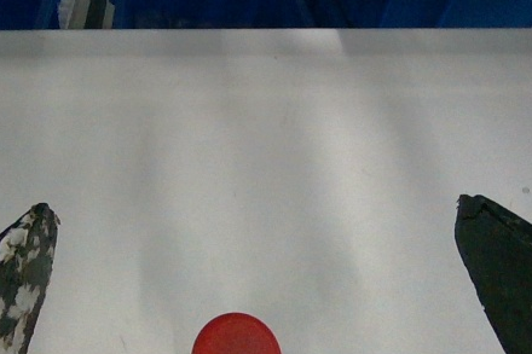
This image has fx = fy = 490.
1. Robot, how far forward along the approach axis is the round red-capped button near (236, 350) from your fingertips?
4.5 centimetres.
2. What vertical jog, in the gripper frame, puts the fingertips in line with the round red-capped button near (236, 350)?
Down 11.8 centimetres.
